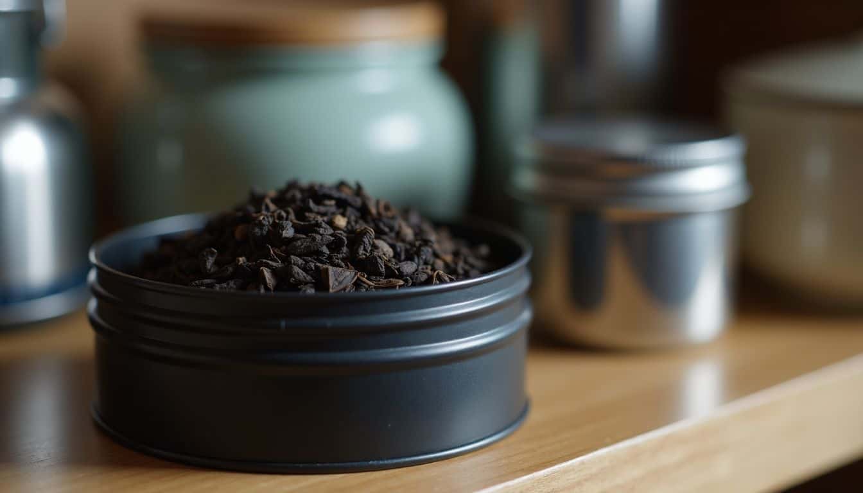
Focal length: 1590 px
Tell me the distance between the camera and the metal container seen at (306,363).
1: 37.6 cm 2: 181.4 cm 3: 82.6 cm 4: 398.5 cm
1
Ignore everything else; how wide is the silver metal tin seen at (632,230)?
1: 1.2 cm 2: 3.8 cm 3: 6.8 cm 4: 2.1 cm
3
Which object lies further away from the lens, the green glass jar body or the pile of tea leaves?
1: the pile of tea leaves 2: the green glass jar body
2
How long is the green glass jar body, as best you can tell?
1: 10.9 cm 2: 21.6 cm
1
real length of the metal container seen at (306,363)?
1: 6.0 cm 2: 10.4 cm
2
